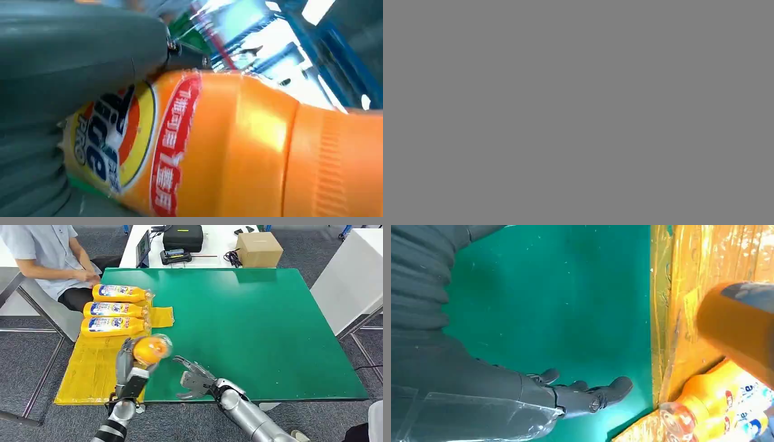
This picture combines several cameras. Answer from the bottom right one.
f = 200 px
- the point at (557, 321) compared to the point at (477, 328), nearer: the point at (477, 328)
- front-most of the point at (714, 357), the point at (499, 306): the point at (499, 306)
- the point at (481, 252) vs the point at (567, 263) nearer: the point at (481, 252)
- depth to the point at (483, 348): 18 centimetres
